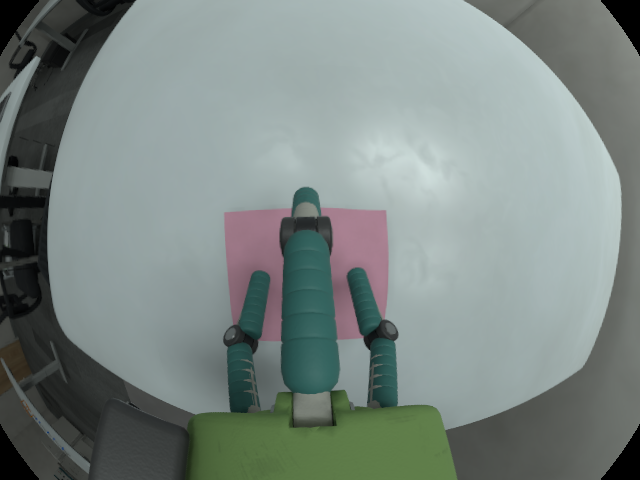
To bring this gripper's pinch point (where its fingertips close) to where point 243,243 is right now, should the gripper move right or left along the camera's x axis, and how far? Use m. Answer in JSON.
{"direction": "left", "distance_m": 0.055}

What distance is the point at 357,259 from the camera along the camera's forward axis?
0.18 m

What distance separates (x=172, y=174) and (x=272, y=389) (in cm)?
23.0

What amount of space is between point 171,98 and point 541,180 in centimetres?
45.6

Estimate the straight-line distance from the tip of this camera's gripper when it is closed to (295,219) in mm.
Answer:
62

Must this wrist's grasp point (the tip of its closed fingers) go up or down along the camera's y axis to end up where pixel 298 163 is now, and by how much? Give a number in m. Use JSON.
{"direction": "up", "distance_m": 0.076}

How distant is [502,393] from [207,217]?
493 mm

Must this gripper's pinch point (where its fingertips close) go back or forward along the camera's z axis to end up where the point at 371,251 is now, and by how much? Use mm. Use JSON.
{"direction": "forward", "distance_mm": 48}

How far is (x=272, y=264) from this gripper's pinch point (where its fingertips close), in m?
0.06

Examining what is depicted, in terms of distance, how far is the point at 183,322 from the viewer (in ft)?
0.58

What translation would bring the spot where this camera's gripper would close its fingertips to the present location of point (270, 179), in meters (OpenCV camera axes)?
(-0.033, -0.063, 0.039)

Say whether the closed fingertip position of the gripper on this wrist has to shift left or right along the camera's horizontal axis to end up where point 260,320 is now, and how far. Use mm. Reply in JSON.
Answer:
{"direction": "left", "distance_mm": 26}

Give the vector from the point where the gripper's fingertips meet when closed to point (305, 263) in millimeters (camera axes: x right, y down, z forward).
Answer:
(3, -8, -75)

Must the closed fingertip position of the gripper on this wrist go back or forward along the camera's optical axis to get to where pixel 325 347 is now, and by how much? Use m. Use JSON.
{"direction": "back", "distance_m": 0.088}

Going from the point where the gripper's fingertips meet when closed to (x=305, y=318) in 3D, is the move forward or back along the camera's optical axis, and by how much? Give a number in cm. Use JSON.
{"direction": "back", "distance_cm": 8.4}

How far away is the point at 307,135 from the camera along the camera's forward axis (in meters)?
0.17

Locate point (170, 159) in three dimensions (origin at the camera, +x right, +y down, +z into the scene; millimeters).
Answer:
(-137, -74, 163)

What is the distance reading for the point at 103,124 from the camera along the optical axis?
0.15 metres

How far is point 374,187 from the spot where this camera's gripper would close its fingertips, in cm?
8.9

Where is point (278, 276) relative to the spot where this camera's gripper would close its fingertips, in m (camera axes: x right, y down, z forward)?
(-0.027, 0.016, 0.046)
